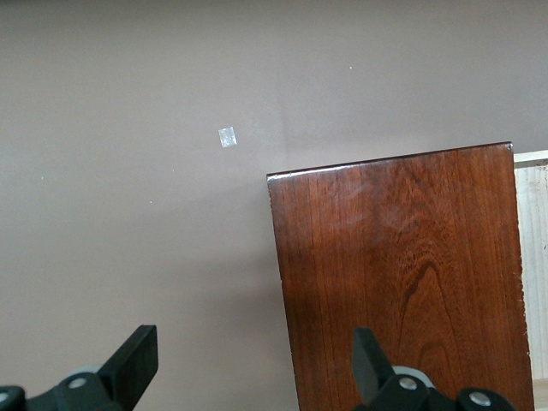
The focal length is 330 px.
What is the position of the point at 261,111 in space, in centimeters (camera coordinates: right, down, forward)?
(-2.4, -15.9, 54.0)

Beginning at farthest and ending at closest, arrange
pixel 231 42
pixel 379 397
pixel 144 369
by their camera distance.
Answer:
pixel 231 42 → pixel 144 369 → pixel 379 397

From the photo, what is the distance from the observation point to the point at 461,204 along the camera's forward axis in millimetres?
344

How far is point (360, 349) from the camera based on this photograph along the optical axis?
0.133 meters

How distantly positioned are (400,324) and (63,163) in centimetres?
55.7

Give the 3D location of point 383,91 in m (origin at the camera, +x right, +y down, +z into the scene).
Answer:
(0.174, -0.193, 0.539)

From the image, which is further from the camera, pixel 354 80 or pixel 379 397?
pixel 354 80

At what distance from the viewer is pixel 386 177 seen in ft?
1.120

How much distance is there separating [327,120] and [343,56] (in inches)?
4.18

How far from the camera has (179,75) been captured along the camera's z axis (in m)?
0.534

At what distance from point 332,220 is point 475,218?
0.151 m

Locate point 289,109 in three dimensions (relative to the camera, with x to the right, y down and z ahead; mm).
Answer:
(22, -163, 540)

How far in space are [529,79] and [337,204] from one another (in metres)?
0.452

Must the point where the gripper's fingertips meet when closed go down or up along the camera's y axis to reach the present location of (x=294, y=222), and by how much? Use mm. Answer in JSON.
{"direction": "up", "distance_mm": 49}

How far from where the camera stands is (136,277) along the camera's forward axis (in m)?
0.558

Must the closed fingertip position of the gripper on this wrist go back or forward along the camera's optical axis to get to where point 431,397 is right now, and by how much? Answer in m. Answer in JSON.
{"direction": "back", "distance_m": 0.065}

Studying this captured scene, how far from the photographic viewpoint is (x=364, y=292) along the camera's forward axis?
0.350m

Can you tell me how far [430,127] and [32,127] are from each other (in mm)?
653

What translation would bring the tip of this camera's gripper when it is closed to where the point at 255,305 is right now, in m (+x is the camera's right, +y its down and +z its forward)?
(-0.025, 0.101, 0.398)

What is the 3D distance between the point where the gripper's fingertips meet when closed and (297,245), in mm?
185

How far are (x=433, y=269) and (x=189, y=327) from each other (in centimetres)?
40.6

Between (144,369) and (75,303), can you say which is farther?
(75,303)

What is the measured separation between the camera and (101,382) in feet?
0.365

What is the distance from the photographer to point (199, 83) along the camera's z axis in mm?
536

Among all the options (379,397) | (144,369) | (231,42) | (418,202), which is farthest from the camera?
(231,42)

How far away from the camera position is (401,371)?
13.30 inches

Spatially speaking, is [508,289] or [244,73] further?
[244,73]
